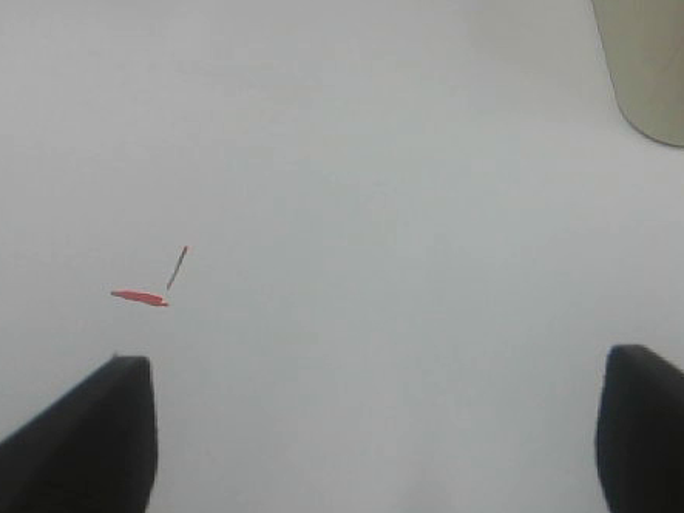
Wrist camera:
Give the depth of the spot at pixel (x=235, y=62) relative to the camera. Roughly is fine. 44 centimetres
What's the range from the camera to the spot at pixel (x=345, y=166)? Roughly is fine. 41 centimetres
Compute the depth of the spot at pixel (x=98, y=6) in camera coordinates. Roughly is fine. 46 centimetres
